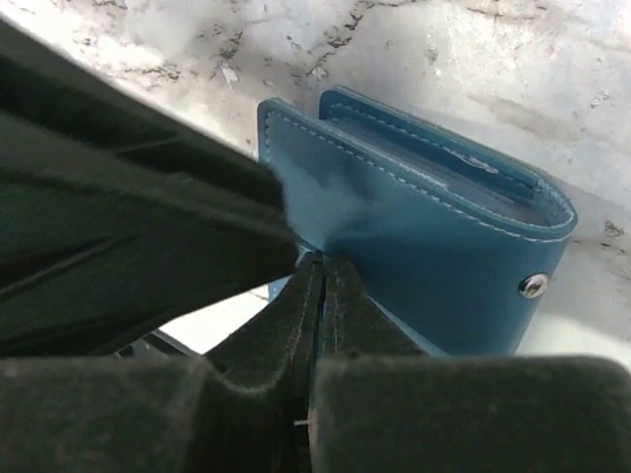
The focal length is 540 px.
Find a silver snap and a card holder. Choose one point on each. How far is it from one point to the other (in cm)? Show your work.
Silver snap: at (534, 286), depth ≈ 11.4 cm
Card holder: at (454, 233), depth ≈ 11.5 cm
Offset in the image plane ≈ 2.0 cm
Depth offset = 11.5 - 11.4 = 0.1 cm
Total distance = sqrt(offset in the image plane^2 + depth offset^2) = sqrt(2.0^2 + 0.1^2) = 2.0 cm
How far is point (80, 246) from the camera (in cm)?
9.3
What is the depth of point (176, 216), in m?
0.097
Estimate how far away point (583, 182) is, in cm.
11.4
